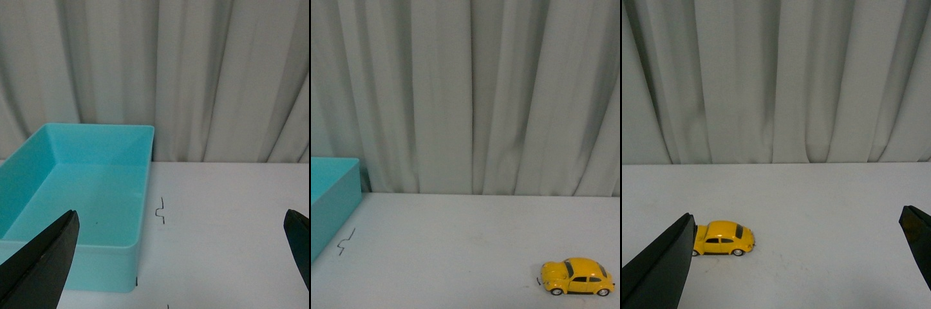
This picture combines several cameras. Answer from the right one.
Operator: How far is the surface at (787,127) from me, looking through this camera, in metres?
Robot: approximately 0.542 m
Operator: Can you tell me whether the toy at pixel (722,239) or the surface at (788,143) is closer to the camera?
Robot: the toy at pixel (722,239)
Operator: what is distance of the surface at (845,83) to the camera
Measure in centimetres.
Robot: approximately 48.8 cm
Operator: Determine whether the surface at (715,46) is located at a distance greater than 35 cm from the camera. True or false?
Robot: true
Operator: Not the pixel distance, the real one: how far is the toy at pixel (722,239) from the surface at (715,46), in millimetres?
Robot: approximately 325 mm
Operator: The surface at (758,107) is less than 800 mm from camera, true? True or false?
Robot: true
